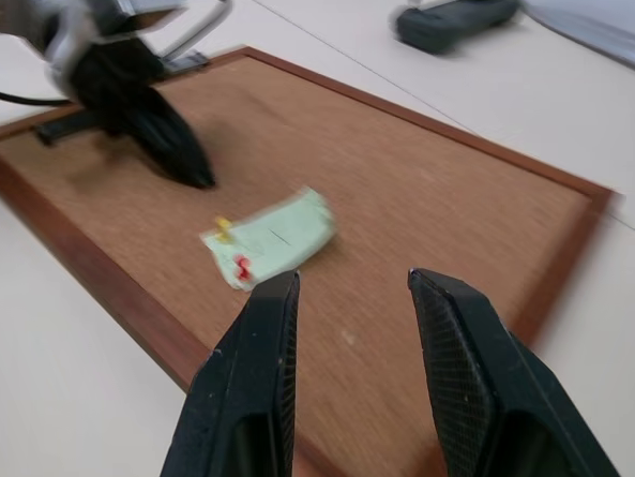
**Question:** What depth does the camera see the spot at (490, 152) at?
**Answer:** Approximately 331 mm.

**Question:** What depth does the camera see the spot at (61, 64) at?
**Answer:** Approximately 251 mm.

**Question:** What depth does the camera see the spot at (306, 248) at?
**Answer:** Approximately 241 mm.

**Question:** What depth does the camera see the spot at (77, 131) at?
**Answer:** Approximately 274 mm.

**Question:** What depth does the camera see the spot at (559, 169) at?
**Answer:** Approximately 317 mm.

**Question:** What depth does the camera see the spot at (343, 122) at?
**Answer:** Approximately 354 mm.

